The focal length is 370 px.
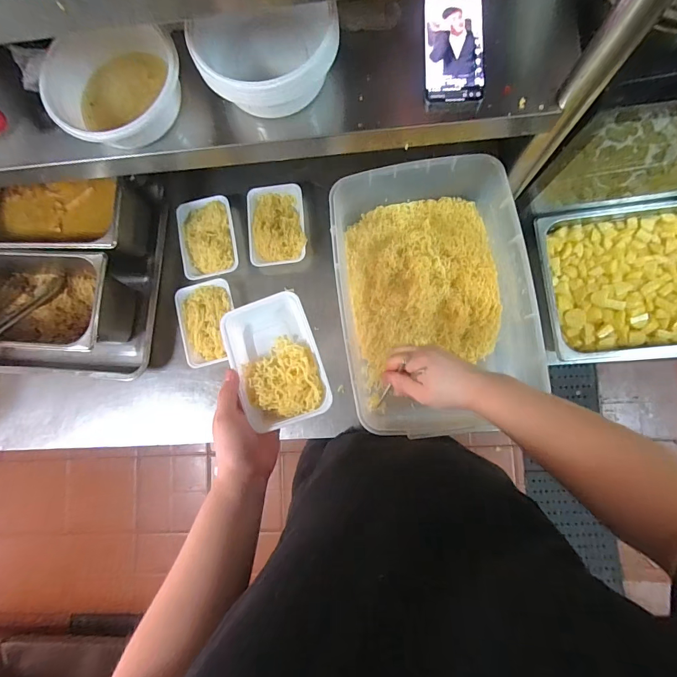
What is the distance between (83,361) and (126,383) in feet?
0.483

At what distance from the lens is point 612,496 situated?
36.9 cm

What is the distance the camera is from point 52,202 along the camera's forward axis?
0.731m

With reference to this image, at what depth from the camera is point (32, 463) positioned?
1.819 m

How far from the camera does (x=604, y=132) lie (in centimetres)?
82.2

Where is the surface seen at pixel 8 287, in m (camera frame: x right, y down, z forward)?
(-0.650, -0.101, 0.731)

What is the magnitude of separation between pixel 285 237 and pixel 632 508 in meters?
0.657

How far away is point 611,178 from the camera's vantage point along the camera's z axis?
0.852 metres

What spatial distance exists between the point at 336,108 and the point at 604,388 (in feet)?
4.809

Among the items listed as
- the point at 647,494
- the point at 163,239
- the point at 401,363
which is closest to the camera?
the point at 647,494

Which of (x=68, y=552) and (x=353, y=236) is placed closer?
(x=353, y=236)

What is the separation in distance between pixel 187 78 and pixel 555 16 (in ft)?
1.770

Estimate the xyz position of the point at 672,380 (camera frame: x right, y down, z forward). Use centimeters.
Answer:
(123.0, 15.4, 137.0)

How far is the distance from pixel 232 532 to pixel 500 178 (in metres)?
0.644

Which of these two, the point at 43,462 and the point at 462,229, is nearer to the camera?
the point at 462,229

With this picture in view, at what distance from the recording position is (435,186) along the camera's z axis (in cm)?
65.5

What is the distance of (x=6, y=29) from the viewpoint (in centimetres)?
70.9

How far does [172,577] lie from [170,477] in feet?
4.171

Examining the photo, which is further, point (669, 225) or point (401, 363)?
point (669, 225)

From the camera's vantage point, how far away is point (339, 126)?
56.9cm

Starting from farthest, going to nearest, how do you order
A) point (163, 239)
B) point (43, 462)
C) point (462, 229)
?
point (43, 462) → point (163, 239) → point (462, 229)

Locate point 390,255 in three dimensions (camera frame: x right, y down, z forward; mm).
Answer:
(95, -152, 679)

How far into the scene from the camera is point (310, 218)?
2.551ft
